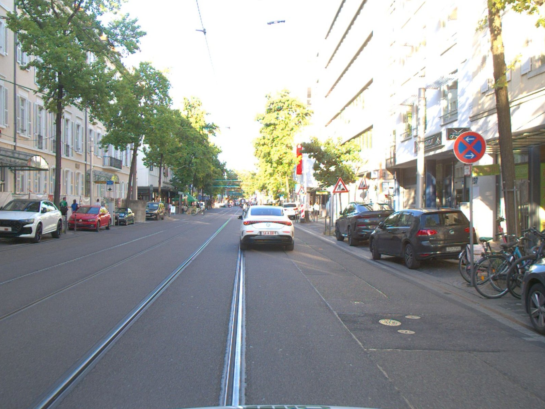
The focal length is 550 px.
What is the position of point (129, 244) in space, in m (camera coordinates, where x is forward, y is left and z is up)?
(20.27, 5.31, -1.42)

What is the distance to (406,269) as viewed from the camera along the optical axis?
13654 mm

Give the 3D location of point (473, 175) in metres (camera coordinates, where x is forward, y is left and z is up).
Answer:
(18.85, -6.83, 0.96)

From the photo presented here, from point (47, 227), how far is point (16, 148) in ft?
39.8

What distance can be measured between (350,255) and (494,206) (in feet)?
24.1

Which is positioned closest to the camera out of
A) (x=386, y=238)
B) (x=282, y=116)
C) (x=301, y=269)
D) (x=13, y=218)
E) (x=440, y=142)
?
(x=301, y=269)

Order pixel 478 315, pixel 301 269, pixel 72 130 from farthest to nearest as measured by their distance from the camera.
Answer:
1. pixel 72 130
2. pixel 301 269
3. pixel 478 315

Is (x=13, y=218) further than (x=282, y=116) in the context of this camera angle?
No

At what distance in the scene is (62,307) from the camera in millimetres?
7745

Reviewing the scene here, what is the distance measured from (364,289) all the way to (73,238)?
1775cm

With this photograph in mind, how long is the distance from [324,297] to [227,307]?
6.25 ft

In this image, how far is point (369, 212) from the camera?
21.1 m

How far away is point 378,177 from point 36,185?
75.2 feet

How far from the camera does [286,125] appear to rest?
65058mm

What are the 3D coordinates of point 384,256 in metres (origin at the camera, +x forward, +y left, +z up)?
(17.04, -3.45, -1.52)

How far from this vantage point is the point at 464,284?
35.1 ft

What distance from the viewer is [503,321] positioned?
303 inches

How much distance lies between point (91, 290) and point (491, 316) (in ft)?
21.3

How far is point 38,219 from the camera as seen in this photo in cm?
2239

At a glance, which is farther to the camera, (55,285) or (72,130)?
(72,130)

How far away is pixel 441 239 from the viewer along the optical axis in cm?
1362

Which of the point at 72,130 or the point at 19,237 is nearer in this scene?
the point at 19,237

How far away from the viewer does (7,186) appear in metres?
32.3
